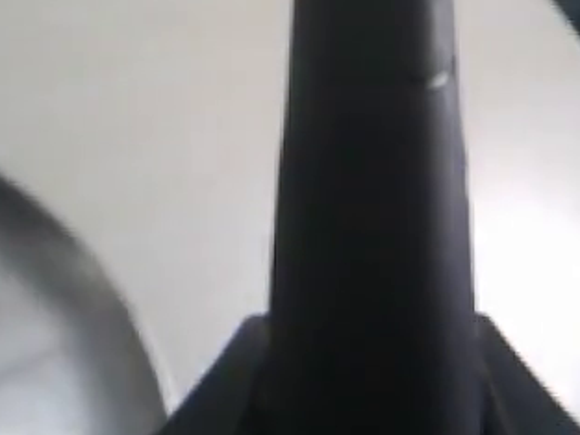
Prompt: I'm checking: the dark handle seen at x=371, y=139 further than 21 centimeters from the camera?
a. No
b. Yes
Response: a. No

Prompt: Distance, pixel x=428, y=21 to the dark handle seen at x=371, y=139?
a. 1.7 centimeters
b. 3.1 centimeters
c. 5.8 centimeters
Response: a. 1.7 centimeters

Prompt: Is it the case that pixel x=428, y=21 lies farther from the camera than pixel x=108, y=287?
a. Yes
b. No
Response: b. No

